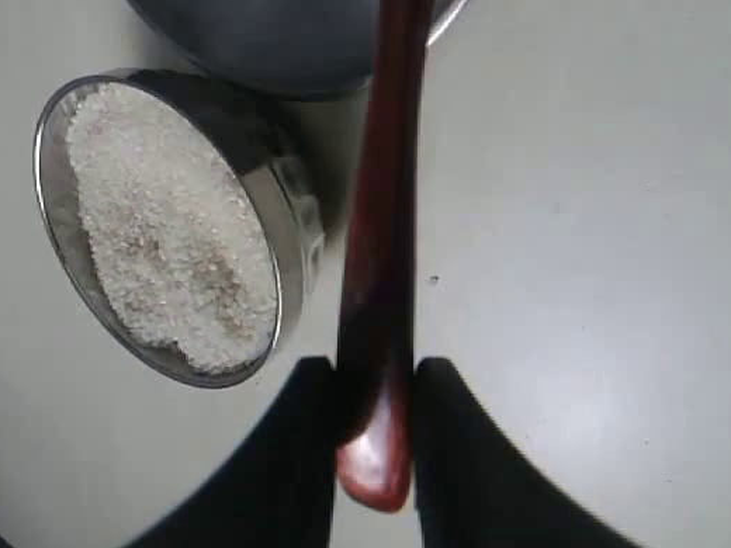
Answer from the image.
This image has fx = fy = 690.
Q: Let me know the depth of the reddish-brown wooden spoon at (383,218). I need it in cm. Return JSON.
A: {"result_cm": 10.9}
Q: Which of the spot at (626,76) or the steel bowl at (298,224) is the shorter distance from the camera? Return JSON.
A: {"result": "spot at (626,76)"}
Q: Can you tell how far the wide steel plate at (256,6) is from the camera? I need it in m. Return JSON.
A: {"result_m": 0.274}
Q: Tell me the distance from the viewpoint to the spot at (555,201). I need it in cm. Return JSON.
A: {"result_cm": 24.8}
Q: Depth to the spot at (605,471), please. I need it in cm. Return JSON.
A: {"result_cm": 29.2}
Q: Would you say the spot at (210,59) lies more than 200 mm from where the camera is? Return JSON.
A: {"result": true}
